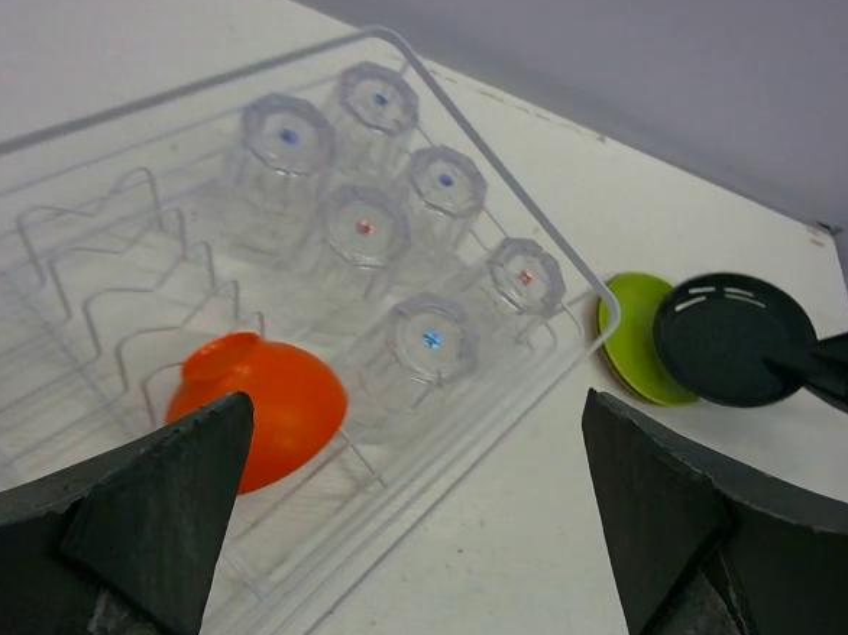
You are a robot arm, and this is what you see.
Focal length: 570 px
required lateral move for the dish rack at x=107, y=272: Left
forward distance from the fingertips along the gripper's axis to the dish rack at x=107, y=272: 0.228 m
